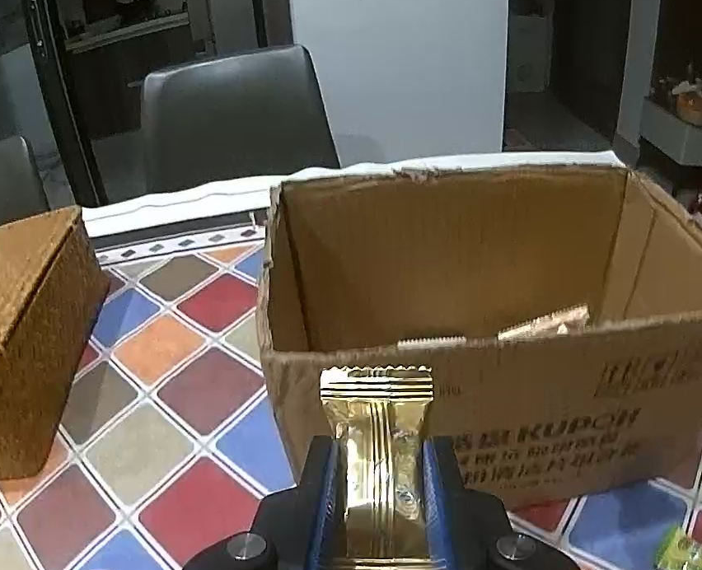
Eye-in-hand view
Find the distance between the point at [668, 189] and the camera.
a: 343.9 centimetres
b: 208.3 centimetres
b: 208.3 centimetres
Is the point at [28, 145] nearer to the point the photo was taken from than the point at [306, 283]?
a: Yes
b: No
b: No
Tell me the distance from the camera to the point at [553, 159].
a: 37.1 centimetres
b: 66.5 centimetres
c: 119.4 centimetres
b: 66.5 centimetres
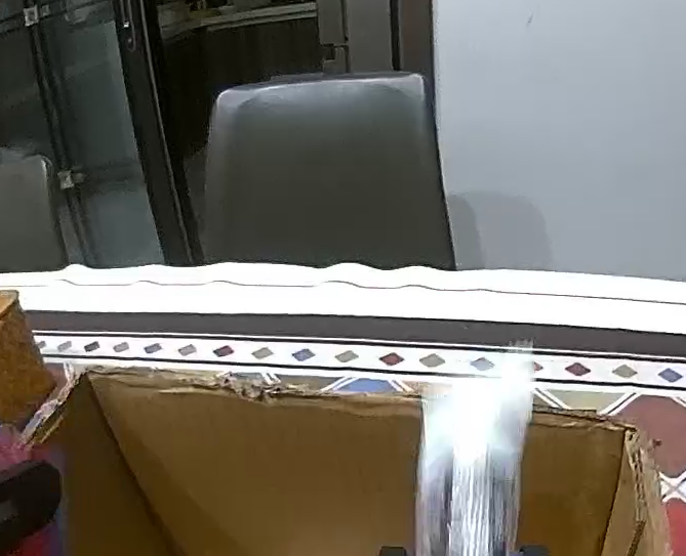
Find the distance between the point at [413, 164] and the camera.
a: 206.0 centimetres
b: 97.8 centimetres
b: 97.8 centimetres
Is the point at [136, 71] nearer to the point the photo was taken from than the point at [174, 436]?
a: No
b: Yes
a: No
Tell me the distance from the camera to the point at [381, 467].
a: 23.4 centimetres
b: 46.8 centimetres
a: 23.4 centimetres
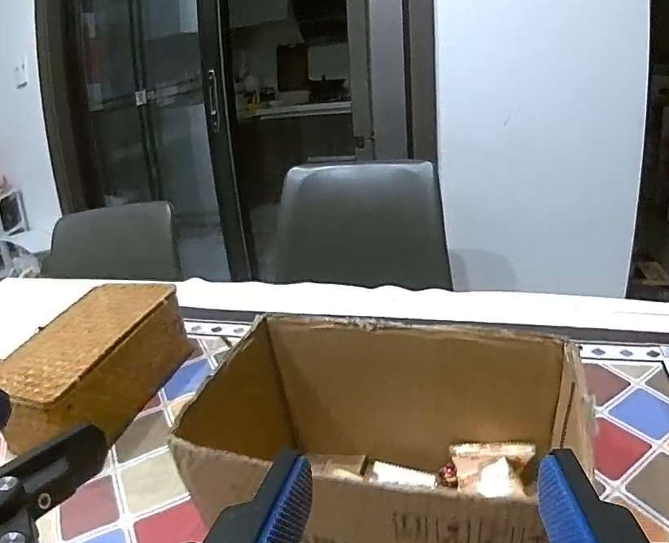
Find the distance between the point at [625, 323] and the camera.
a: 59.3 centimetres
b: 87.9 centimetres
a: 59.3 centimetres
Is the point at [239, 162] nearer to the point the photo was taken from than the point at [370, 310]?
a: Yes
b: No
b: No
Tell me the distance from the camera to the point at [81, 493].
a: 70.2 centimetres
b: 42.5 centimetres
b: 42.5 centimetres
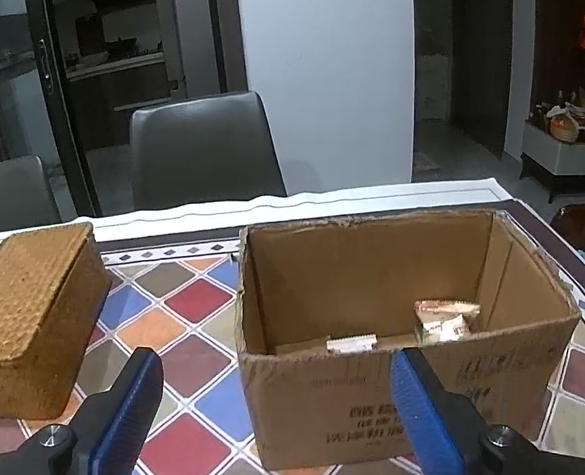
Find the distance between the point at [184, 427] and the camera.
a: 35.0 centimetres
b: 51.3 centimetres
a: 35.0 centimetres
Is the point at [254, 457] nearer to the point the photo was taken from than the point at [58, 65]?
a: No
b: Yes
b: Yes
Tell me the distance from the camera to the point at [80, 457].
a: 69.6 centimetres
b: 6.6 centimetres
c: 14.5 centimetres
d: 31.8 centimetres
b: 6.6 centimetres
